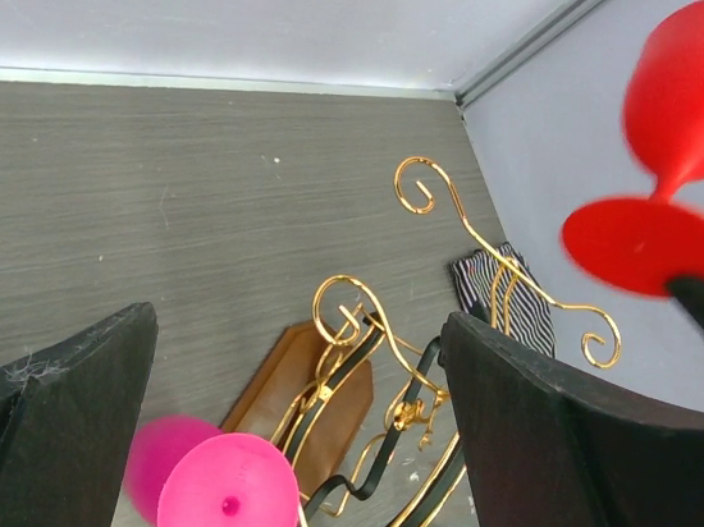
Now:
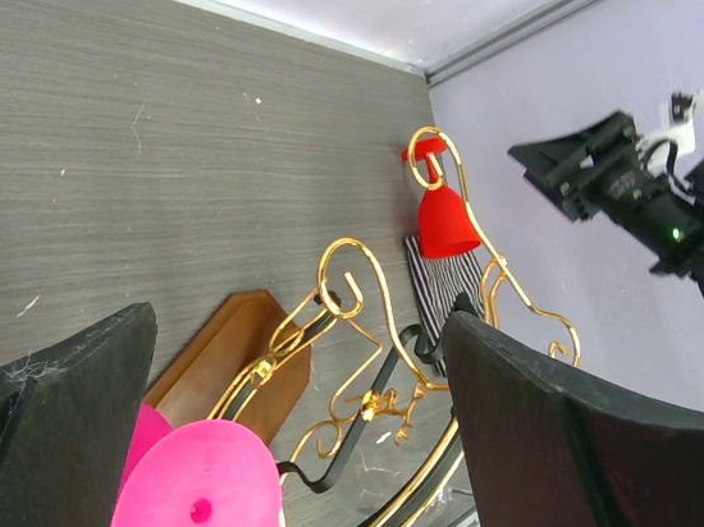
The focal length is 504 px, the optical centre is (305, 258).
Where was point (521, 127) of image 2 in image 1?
[559, 131]
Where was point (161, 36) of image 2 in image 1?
[179, 122]
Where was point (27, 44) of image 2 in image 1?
[64, 155]
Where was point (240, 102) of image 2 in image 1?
[259, 165]
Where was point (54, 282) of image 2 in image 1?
hidden
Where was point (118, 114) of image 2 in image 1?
[145, 198]
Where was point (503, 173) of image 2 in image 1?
[551, 182]
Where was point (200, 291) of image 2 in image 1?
[234, 346]
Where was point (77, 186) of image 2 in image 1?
[114, 267]
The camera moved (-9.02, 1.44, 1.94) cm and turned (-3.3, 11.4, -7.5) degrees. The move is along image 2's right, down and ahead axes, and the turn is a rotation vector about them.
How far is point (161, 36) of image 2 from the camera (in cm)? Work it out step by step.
In image 1: (179, 122)
Lens distortion: small
With the camera's turn undone = (179, 122) rotated by (3.3, -11.4, 7.5) degrees = (85, 56)
Shift in x = 85 - 161 = -76 px
Pixels from centre = 85 - 305 = -220 px
Depth = (focal length · move right - pixels from centre · move ahead) / shift = (504 · (-9.02) - (-220) · 1.94) / (-76) = (-4546.08 - (-426.8)) / (-76) = -4119.28 / (-76) = 54.2 cm
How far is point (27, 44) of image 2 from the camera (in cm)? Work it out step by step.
In image 1: (64, 155)
Lens distortion: small
With the camera's turn undone = (64, 155) rotated by (3.3, -11.4, 7.5) degrees = (-59, 67)
Shift in x = -59 - 27 = -86 px
Pixels from centre = -59 - 305 = -364 px
Depth = (focal length · move right - pixels from centre · move ahead) / shift = (504 · (-9.02) - (-364) · 1.94) / (-86) = (-4546.08 - (-706.16)) / (-86) = -3839.92 / (-86) = 44.7 cm
